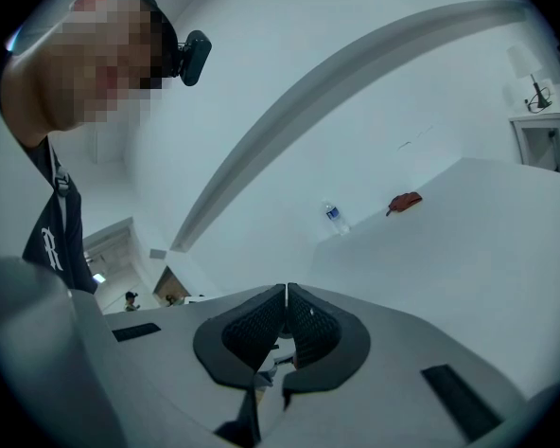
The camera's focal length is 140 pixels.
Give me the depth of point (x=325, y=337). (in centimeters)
That's 6.5 cm.
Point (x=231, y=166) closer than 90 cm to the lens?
Yes.
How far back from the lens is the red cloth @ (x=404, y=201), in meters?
About 0.487 m.
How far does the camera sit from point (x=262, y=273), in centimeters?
Point (x=262, y=273) sits about 107.2 cm away.
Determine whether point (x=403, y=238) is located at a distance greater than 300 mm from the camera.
Yes.
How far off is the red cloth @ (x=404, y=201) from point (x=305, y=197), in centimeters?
Best guess: 46.2 cm.
